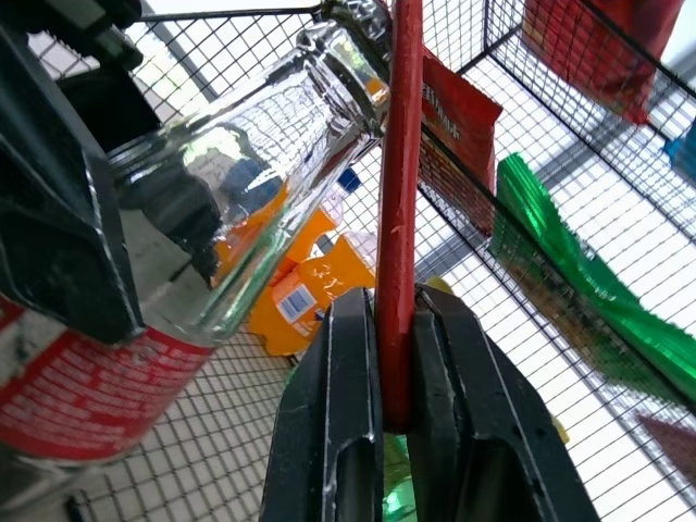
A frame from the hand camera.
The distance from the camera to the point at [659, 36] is 315 millimeters.
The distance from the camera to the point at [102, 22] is 112 millimeters.
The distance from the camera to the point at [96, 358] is 78 millimeters.
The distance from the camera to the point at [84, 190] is 66 millimeters.
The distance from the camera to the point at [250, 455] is 260 millimeters.
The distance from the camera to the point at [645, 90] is 328 millimeters.
